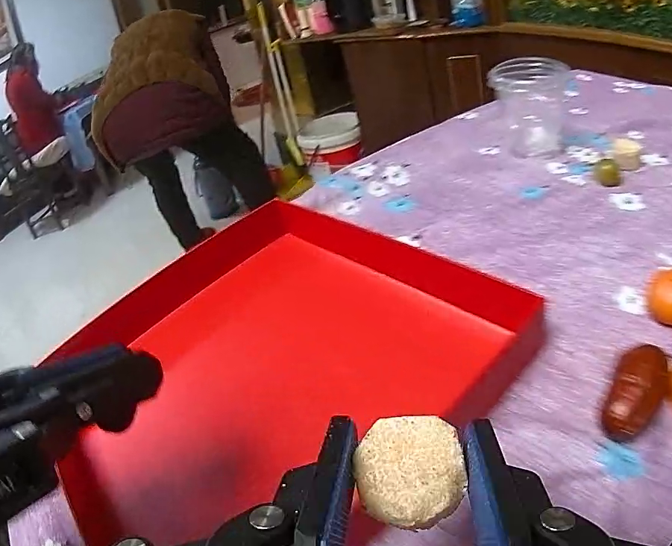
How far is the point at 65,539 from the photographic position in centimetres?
18.9

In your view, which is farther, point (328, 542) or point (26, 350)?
point (26, 350)

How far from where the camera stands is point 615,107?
1.539ft

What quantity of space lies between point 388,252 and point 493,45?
1.345 m

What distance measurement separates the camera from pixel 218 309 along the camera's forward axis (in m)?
0.319

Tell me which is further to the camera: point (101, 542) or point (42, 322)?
point (42, 322)

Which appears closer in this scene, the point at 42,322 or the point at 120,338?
the point at 120,338

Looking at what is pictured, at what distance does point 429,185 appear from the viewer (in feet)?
1.298

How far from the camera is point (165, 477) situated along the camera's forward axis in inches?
8.41

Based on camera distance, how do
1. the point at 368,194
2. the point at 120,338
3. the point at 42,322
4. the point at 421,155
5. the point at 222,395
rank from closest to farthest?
the point at 222,395
the point at 120,338
the point at 368,194
the point at 421,155
the point at 42,322

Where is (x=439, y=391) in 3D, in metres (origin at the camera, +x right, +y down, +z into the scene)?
(0.051, 0.059, 0.217)

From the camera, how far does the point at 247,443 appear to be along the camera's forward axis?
220 mm

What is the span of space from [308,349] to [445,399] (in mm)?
88

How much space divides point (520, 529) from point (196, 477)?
188 millimetres

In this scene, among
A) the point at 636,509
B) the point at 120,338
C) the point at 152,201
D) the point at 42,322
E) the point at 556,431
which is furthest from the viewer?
the point at 152,201

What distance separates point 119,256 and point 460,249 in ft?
7.862

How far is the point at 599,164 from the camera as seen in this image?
33.2cm

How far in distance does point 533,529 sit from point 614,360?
17.2cm

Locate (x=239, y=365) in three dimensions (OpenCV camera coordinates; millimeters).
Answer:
(-59, 55, 268)

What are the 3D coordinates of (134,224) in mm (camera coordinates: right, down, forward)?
(-1244, -309, 2620)

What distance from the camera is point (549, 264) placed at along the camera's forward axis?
27.1 cm

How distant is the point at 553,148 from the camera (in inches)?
15.55

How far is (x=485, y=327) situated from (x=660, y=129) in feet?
1.226
